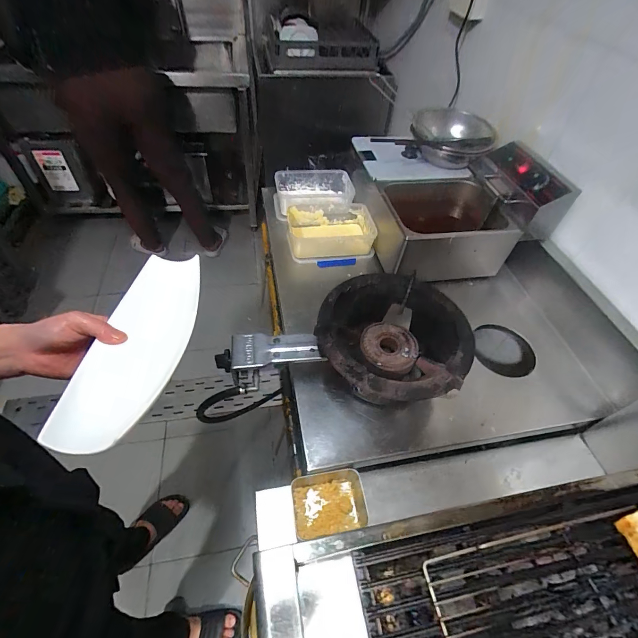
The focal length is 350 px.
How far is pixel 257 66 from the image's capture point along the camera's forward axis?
5.979ft

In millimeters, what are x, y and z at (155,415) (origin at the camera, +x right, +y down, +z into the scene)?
(-671, 396, 1421)

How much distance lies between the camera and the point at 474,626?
0.39 meters

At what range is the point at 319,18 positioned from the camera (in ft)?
5.49

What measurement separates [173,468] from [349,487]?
0.90 meters

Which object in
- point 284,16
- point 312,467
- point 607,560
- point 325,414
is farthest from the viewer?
point 284,16

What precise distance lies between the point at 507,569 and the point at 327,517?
339 mm

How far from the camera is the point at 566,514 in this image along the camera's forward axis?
0.46 metres

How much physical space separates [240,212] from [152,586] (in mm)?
1856

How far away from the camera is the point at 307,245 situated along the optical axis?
3.328 feet

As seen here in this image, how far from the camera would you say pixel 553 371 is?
3.045ft

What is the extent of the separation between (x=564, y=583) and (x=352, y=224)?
975 mm

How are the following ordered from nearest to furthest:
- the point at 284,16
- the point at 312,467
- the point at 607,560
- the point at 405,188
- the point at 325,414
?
the point at 607,560, the point at 312,467, the point at 325,414, the point at 405,188, the point at 284,16

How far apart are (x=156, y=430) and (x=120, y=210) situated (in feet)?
4.10

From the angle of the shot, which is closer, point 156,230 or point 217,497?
point 217,497

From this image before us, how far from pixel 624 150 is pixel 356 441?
865 mm

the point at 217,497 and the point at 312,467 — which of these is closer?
the point at 312,467

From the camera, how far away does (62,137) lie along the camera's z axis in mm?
1663

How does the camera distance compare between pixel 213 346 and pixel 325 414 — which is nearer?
pixel 325 414

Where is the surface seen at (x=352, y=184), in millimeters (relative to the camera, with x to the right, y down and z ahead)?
(115, -467, 1200)

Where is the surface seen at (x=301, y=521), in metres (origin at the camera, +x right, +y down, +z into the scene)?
(-0.034, 0.388, 0.664)

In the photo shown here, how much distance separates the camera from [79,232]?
6.511 ft

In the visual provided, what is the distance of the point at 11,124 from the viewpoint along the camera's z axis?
1602mm
